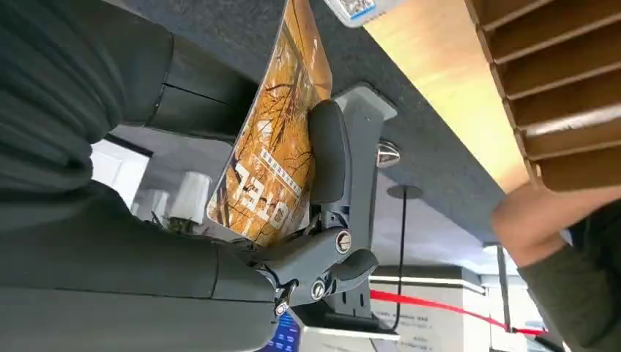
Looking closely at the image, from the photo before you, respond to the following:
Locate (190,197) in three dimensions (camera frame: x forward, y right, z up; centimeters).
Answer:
(272.6, -104.4, -16.8)

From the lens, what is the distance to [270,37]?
4.152ft

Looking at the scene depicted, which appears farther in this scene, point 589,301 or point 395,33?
point 589,301

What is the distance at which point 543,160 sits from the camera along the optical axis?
0.24 m

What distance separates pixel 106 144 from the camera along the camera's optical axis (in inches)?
94.66

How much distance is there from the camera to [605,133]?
0.20 m

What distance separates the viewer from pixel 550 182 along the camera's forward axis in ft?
0.75

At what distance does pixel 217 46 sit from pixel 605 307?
4.738 ft

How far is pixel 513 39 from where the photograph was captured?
0.609ft

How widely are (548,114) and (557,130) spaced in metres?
0.02

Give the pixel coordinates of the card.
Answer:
(274,153)

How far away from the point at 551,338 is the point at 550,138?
3466 millimetres

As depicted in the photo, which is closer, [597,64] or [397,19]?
[597,64]

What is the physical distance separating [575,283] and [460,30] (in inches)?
21.45

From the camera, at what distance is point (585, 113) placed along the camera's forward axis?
0.19m

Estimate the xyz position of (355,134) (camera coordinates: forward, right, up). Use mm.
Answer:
(1454, 203, 199)

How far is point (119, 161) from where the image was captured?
2435 millimetres

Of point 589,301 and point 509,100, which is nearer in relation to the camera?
point 509,100
